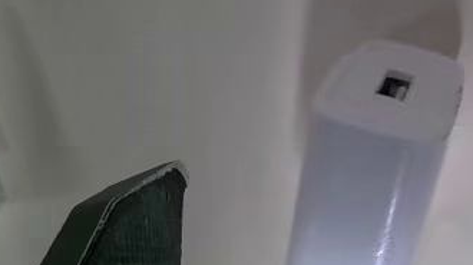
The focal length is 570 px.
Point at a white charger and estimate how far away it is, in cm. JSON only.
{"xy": [373, 195], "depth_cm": 9.0}
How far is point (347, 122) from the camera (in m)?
0.087
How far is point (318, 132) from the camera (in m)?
0.089
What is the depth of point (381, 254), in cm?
9.3
